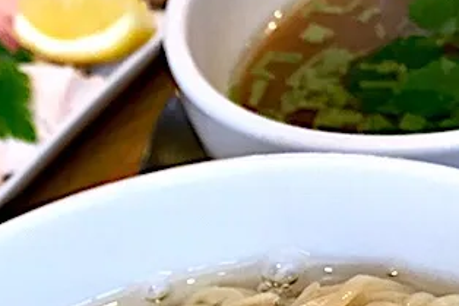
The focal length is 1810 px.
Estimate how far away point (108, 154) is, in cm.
51.6
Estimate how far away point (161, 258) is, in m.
0.42
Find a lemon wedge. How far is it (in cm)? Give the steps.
Pixel: (84, 24)
Endpoints: (15, 25), (155, 24)
Size in pixels = sqrt((155 - 15)^2 + (25 - 24)^2) = 140 px
True size: about 4.1 cm
Depth = focal length * true size / size in pixels = 1810 * 4.1 / 140 = 53.0 cm
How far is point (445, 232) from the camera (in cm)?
39.1
